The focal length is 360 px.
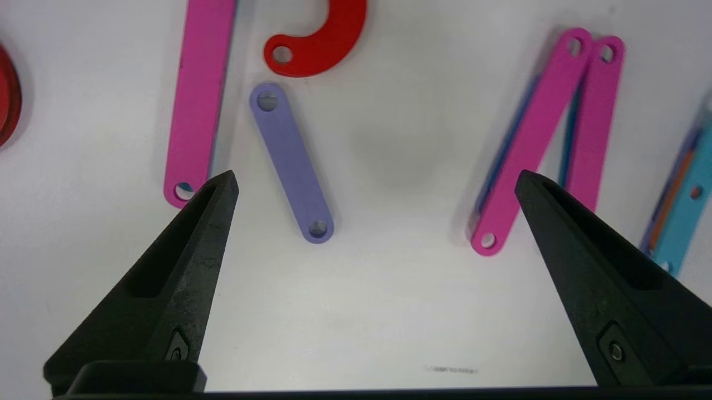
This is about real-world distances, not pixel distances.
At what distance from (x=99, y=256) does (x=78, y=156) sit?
0.053m

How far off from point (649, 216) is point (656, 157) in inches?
1.50

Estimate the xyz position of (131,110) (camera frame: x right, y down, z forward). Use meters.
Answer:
(-0.109, -0.043, 0.176)

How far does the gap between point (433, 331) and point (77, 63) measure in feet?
0.789

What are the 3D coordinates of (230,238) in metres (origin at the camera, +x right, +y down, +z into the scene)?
(-0.067, 0.023, 0.196)

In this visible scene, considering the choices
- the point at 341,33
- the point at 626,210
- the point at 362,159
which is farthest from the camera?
the point at 626,210

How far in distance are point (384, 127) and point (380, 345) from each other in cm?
13.3

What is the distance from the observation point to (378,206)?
0.203 meters

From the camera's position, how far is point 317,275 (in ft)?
0.679

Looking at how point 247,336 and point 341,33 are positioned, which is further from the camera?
point 247,336

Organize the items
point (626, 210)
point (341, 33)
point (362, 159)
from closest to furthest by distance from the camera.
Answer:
point (341, 33), point (362, 159), point (626, 210)

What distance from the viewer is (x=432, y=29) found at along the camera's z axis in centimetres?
18.6

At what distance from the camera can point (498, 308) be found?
0.745 feet

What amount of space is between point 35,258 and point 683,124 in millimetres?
374

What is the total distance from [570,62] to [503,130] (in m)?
0.047

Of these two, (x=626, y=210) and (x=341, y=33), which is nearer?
(x=341, y=33)

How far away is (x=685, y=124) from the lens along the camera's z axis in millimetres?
215

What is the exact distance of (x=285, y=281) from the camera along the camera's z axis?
205mm

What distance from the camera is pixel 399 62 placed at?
0.187 m

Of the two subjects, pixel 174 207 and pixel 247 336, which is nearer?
pixel 174 207

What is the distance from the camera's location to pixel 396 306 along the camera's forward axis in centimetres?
21.8

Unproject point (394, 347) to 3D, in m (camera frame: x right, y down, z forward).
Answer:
(0.026, 0.094, 0.224)

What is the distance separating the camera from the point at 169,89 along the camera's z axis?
17.6 cm
